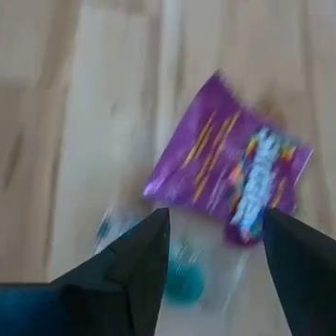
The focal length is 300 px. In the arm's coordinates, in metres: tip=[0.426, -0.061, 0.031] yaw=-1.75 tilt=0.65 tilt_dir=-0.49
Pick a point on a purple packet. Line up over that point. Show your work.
Purple packet: at (228, 173)
Where the gripper would land: (194, 230)
Offset right in the picture ≈ 0.017 m
Offset up in the picture ≈ 0.029 m
Picture right, in the arm's axes = (cos(yaw), sin(yaw)) = (cos(-1.75), sin(-1.75)) = (-0.178, -0.984)
Picture up, in the arm's axes = (-sin(yaw), cos(yaw)) = (0.984, -0.178)
Move = offset right × picture right + offset up × picture up = 0.017 × (-0.178, -0.984) + 0.029 × (0.984, -0.178) = (0.026, -0.022) m
Target = tip + move = (0.426, -0.061) + (0.026, -0.022) = (0.452, -0.083) m
Distance to move = √(0.026² + (-0.022)²) = 0.034 m
Lined up to begin with (within 0.02 m)? 0.034 ≥ 0.02, so no
